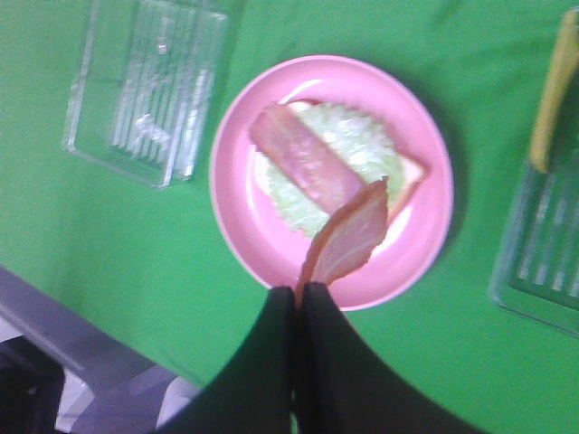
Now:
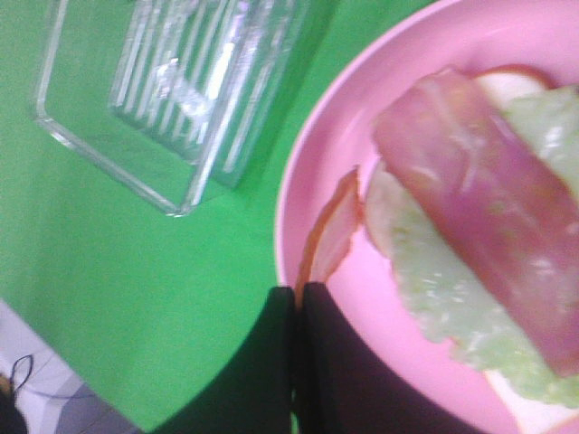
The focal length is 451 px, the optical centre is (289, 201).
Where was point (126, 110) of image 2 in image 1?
[120, 147]
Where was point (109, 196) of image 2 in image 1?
[113, 202]
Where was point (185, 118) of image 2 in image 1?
[156, 145]
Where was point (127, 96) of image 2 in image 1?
[120, 138]
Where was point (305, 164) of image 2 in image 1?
[220, 155]
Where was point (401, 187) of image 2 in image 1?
[262, 157]
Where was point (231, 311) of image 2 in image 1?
[194, 254]
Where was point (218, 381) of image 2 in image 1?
on the gripper
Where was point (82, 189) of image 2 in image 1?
[94, 201]
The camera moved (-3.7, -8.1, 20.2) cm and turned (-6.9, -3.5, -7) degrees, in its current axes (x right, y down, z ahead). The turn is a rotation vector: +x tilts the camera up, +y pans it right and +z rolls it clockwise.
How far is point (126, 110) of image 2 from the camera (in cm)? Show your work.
In image 1: (120, 147)
Lens distortion: small
Corrected for the turn = (120, 147) rotated by (6.9, 3.5, 7) degrees = (158, 74)
Disparity in y = 74 - 110 = -36 px
Pixels from centre = 74 - 201 = -127 px
Depth = (focal length * move down - pixels from centre * move ahead) / disparity = (451 * (-8.1) - (-127) * 20.2) / (-36) = (-3653.1 - (-2565.4)) / (-36) = -1087.7 / (-36) = 30.2 cm
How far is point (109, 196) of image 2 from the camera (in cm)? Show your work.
In image 1: (113, 202)
Lens distortion: small
Corrected for the turn = (113, 202) rotated by (6.9, 3.5, 7) degrees = (147, 128)
Disparity in y = 128 - 196 = -68 px
Pixels from centre = 128 - 201 = -73 px
Depth = (focal length * move down - pixels from centre * move ahead) / disparity = (451 * (-8.1) - (-73) * 20.2) / (-68) = (-3653.1 - (-1474.6)) / (-68) = -2178.5 / (-68) = 32.0 cm
